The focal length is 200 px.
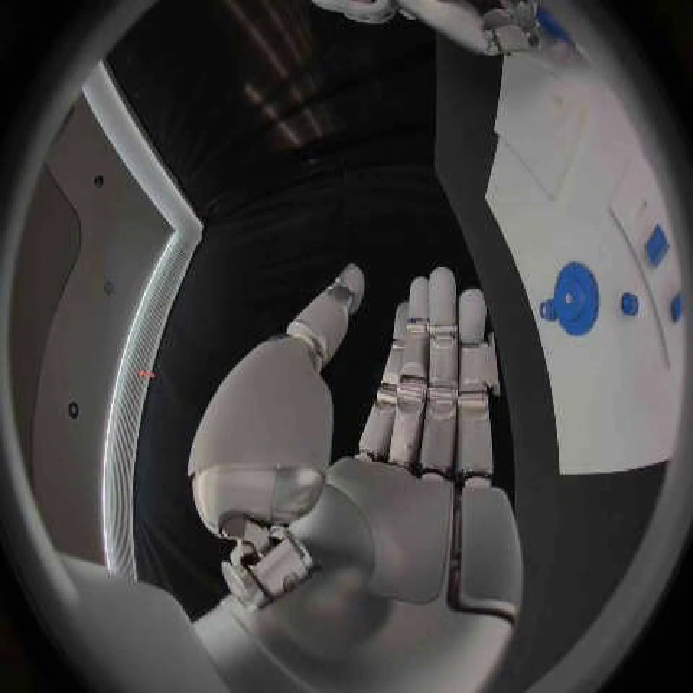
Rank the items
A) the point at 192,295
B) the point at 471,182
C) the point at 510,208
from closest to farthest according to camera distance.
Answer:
the point at 510,208 < the point at 471,182 < the point at 192,295

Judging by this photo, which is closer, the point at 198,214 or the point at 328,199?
the point at 328,199

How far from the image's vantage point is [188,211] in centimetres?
140.9

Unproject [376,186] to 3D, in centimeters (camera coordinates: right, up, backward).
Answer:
(13.7, 66.6, -89.6)

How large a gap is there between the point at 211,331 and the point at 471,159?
130.5cm

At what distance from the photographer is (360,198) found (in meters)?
0.90

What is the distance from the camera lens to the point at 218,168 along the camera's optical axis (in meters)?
1.14

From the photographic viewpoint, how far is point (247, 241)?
1.12 metres

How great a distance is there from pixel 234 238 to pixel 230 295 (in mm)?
446

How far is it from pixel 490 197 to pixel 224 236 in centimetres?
168.5

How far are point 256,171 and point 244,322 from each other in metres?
1.02

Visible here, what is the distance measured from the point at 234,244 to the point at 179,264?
81.4cm

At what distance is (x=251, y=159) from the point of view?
1.09m

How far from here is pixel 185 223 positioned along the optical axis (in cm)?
139.6

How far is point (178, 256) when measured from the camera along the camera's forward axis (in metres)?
1.36

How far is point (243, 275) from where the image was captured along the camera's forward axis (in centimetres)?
102.1

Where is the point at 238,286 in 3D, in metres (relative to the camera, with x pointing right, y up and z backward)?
(-0.635, 0.274, -1.004)

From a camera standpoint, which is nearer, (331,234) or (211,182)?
(331,234)

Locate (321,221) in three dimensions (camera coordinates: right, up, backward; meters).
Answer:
(-0.148, 0.518, -0.938)

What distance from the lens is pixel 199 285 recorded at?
120.1 centimetres

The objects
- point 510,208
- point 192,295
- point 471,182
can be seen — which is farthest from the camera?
point 192,295

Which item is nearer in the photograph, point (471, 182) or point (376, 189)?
point (471, 182)

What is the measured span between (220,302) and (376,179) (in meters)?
1.06
